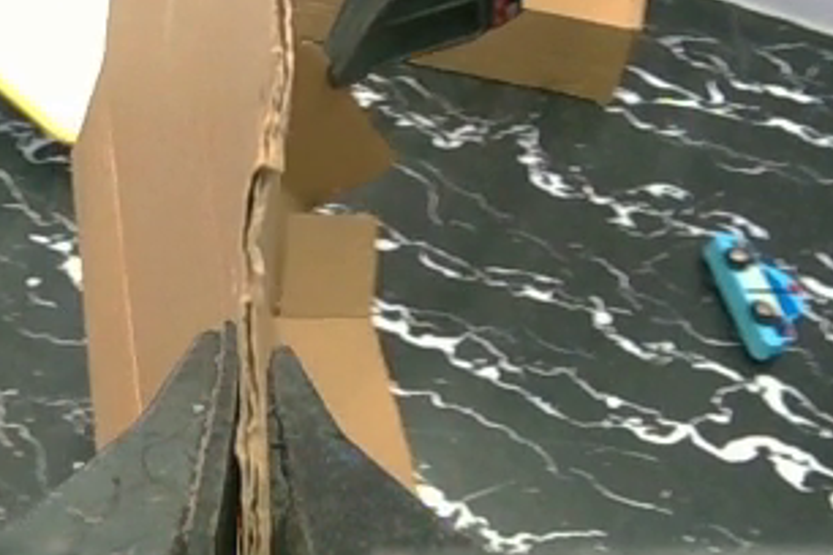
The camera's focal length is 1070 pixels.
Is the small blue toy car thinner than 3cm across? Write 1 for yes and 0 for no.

0

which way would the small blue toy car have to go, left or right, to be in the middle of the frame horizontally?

left

